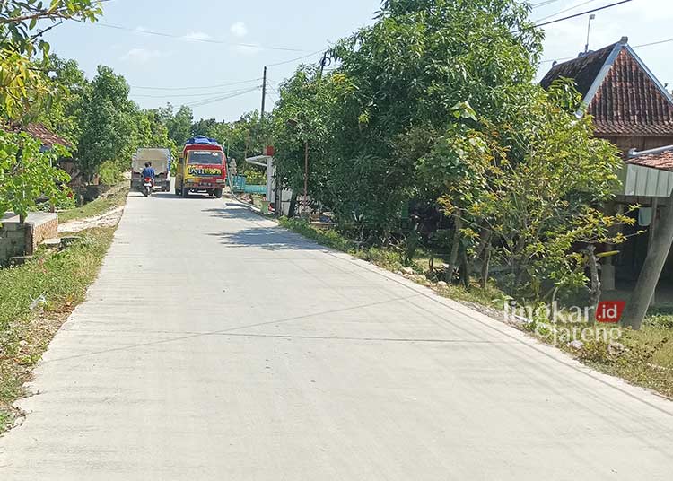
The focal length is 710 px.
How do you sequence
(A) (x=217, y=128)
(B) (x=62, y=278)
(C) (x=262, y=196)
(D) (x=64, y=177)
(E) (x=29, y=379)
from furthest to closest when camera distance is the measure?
(A) (x=217, y=128) → (C) (x=262, y=196) → (B) (x=62, y=278) → (D) (x=64, y=177) → (E) (x=29, y=379)

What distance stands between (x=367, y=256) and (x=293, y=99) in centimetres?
1273

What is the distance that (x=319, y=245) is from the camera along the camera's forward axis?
1653 centimetres

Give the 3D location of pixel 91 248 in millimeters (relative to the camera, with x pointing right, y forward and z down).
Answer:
(-4790, 13828, 149)

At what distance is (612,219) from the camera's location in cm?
1186

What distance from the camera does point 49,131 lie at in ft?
102

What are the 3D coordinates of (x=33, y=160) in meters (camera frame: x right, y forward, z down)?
(-3.21, 7.50, -0.85)

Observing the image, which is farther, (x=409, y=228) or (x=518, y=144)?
(x=409, y=228)

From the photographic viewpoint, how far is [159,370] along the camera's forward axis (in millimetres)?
6348

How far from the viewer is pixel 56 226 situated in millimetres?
19562

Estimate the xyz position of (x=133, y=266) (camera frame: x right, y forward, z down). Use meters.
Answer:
(-3.48, 12.14, 0.45)

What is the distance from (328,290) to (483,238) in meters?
5.43

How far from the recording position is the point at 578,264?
11.7m

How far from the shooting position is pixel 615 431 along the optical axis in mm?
5340

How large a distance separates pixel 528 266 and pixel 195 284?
18.5 ft

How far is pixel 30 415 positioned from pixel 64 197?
128 inches

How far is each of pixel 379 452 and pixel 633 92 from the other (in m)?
20.7

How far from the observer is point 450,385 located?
6309mm

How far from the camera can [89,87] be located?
38.8 m

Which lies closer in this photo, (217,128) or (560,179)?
(560,179)

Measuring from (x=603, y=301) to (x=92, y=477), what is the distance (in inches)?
573

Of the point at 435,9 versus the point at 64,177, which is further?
the point at 435,9

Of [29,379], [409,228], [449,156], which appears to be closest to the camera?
[29,379]
